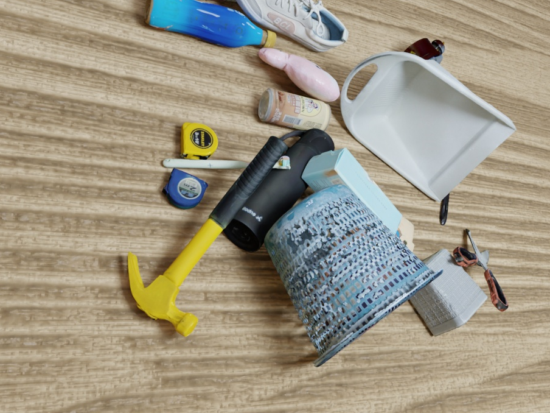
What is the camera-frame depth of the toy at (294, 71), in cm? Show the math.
Edge pixels: (262, 48), (335, 100)
Real span parallel to the image plane ≈ 16.0 cm
Span in the image = √((335 - 262)² + (100 - 48)²) = 90 px
Focal length ≈ 560 px
Distance = focal length · real span / span in the image = 560 · 16.0 / 90 = 99.6 cm
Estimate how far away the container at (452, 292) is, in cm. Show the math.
Edge pixels: (423, 259), (472, 316)
Real span parallel to the image plane ≈ 12.9 cm
Span in the image = √((472 - 423)² + (316 - 259)²) = 75 px
Distance = focal length · real span / span in the image = 560 · 12.9 / 75 = 96.3 cm
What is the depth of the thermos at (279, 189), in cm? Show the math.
Edge pixels: (325, 132), (236, 245)
Real span parallel to the image plane ≈ 23.3 cm
Span in the image = √((325 - 236)² + (245 - 132)²) = 144 px
Distance = focal length · real span / span in the image = 560 · 23.3 / 144 = 90.6 cm
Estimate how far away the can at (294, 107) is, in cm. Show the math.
Edge pixels: (258, 102), (329, 119)
Real span parallel to the image plane ≈ 12.7 cm
Span in the image = √((329 - 258)² + (119 - 102)²) = 73 px
Distance = focal length · real span / span in the image = 560 · 12.7 / 73 = 97.4 cm
